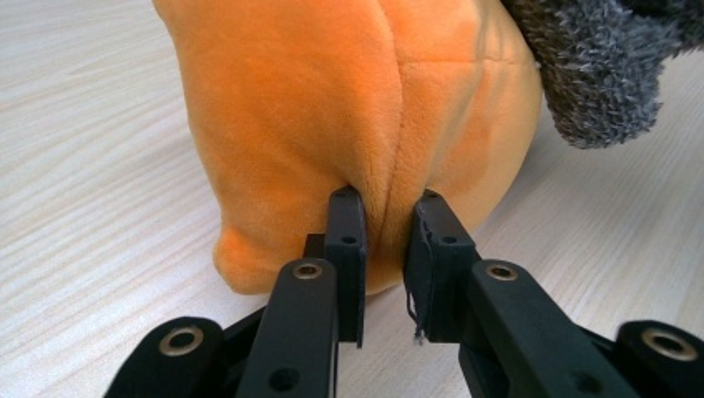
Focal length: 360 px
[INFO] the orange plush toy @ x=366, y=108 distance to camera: 96 mm
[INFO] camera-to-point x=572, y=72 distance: 132 mm
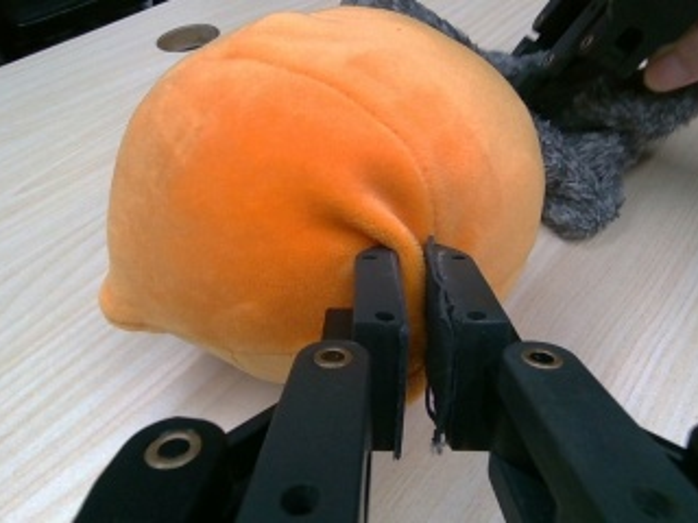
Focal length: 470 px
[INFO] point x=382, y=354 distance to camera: 76 mm
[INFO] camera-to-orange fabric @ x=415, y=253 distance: 98 mm
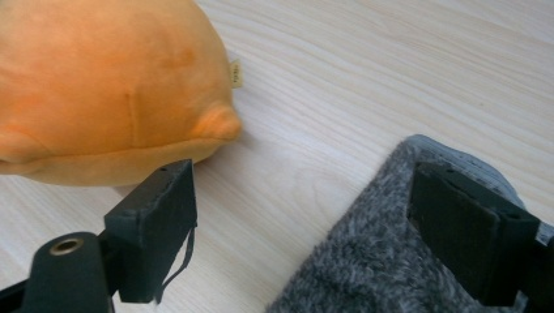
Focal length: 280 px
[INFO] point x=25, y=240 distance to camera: 181 mm
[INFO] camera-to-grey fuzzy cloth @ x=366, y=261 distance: 151 mm
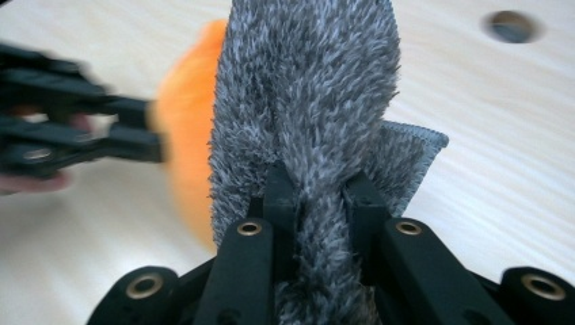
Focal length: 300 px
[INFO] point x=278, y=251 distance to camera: 80 mm
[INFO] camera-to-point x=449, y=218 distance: 221 mm
